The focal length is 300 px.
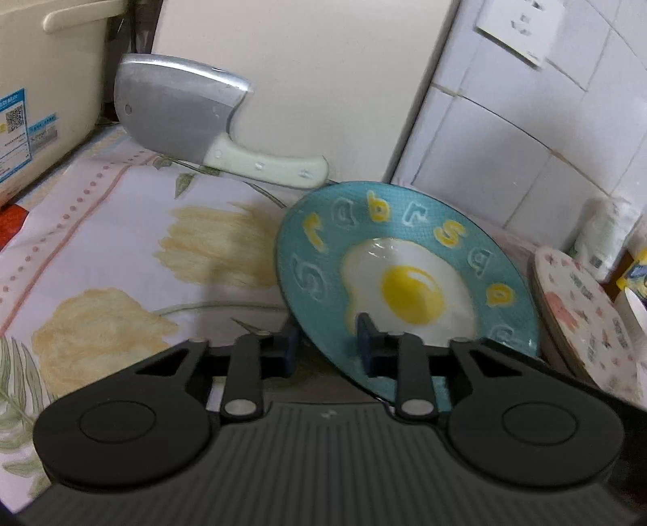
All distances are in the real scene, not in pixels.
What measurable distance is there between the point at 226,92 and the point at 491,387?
280mm

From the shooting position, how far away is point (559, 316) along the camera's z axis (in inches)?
9.03

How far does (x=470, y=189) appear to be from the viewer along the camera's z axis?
1.109ft

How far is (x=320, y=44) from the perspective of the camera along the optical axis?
216mm

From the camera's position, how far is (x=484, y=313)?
8.21 inches

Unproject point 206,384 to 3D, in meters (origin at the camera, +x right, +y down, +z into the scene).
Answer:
(-0.037, 0.041, 0.081)

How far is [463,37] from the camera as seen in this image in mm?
223

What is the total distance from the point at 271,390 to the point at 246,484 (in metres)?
0.11

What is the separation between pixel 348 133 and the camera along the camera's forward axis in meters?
0.26

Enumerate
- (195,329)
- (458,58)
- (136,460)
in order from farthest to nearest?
(458,58) → (195,329) → (136,460)

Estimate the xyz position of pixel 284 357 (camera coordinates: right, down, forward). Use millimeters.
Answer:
(-14, 36, 96)

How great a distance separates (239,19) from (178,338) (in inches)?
10.21

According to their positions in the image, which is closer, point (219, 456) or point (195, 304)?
point (219, 456)

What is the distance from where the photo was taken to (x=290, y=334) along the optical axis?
4.42 inches

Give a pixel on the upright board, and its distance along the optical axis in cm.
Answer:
[303, 81], 23.5 cm

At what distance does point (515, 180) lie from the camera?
1.044 ft

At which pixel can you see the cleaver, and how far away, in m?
[182,121], 0.244 m

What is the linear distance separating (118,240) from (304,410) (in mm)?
181

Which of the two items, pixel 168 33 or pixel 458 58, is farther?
pixel 458 58

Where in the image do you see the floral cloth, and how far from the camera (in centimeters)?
(121, 251), 16.7 centimeters
